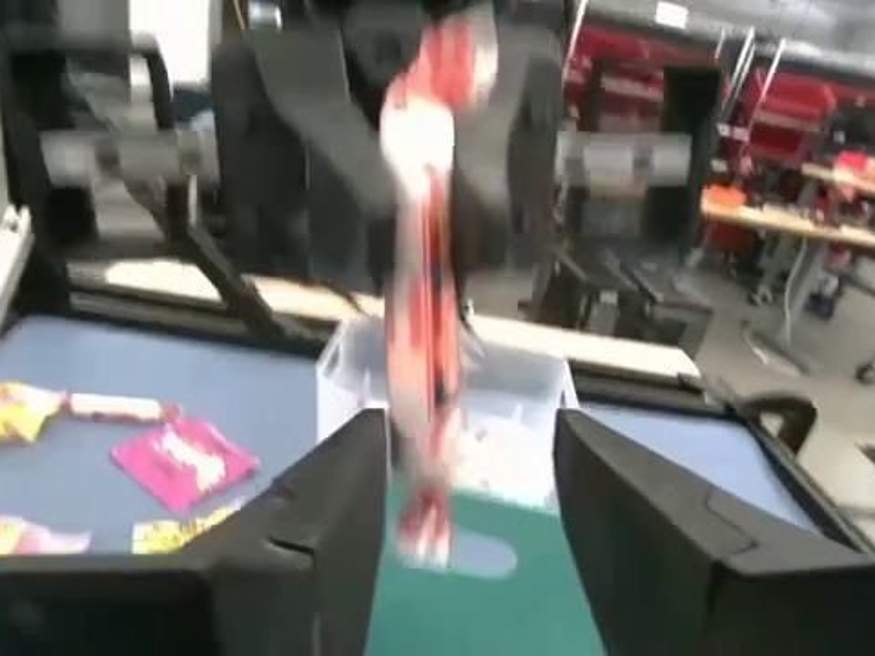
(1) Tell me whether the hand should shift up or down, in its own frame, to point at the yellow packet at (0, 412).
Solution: Down
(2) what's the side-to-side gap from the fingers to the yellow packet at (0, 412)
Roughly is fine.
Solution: Left 30 centimetres
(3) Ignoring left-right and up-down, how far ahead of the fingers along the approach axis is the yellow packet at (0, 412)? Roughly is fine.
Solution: About 27 centimetres
